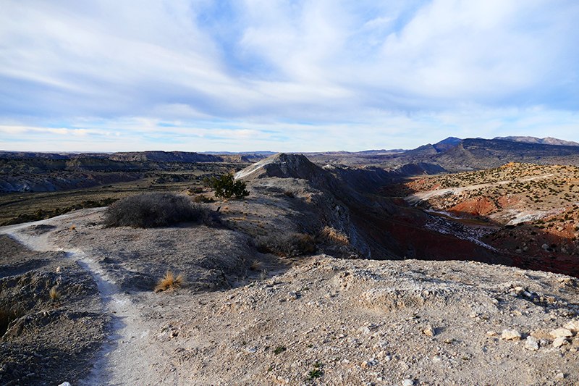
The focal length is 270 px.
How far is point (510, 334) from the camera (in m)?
4.320
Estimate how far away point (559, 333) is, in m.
4.129
